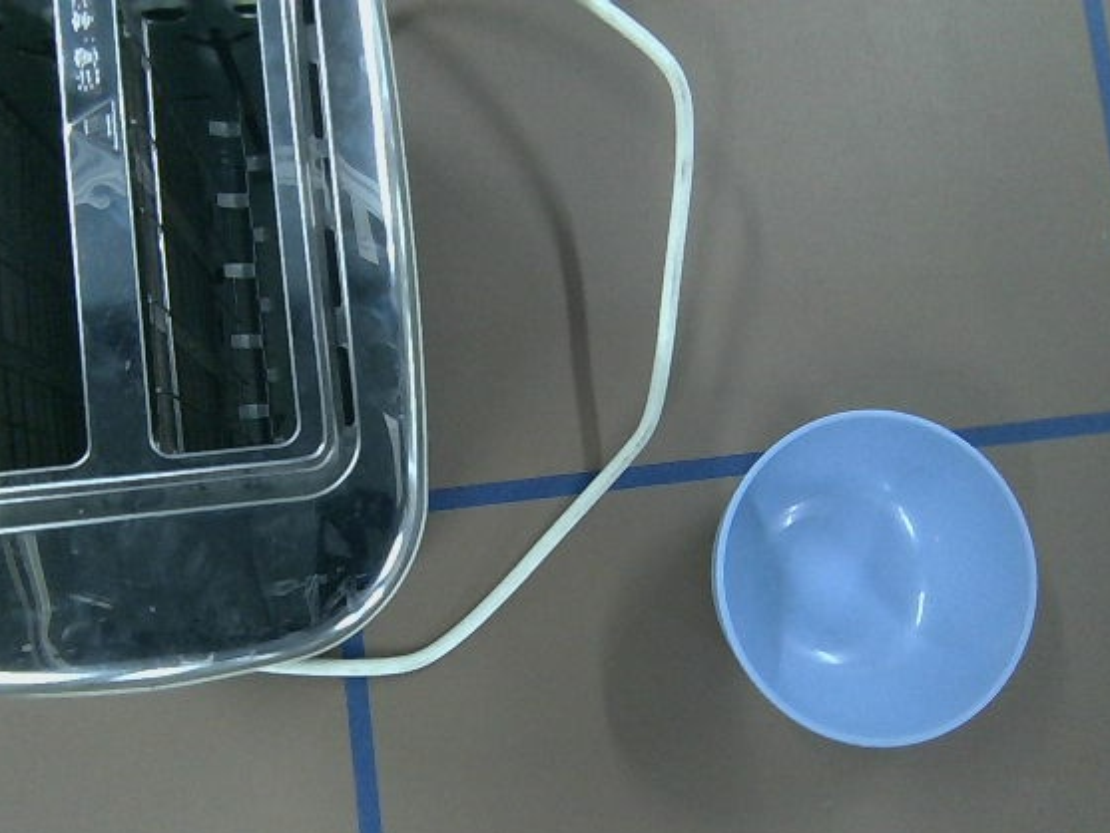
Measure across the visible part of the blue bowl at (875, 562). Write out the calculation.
Real size ≈ 13.4 cm
Edges: (763, 691), (990, 464)
Apparent size = √((990 − 763)² + (691 − 464)²) = 321 px
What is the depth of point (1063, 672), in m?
0.439
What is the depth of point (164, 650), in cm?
23.5
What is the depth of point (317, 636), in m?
0.238
